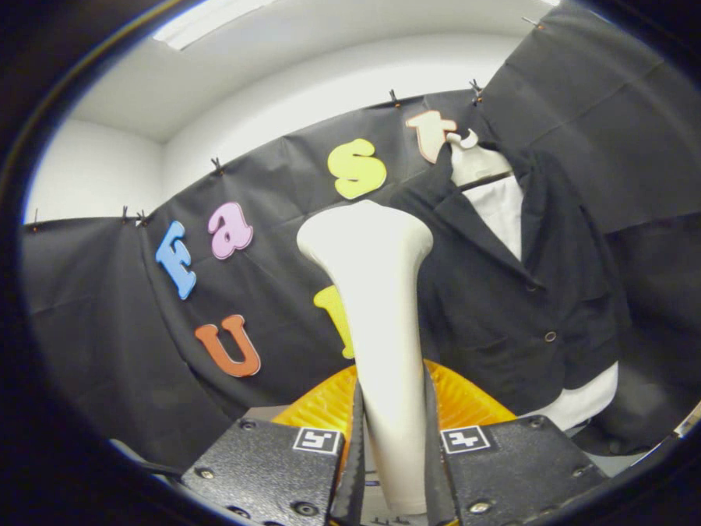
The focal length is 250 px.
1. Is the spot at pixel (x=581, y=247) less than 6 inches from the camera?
nope
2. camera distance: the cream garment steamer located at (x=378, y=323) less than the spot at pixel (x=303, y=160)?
yep
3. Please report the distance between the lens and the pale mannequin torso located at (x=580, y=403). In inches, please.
That's 11.6 inches.
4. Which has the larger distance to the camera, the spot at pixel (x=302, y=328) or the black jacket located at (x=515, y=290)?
The more distant is the spot at pixel (x=302, y=328).
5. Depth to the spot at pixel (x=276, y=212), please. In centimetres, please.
Approximately 80.7 centimetres.
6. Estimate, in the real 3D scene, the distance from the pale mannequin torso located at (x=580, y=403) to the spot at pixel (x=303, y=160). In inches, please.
The distance is about 46.3 inches.
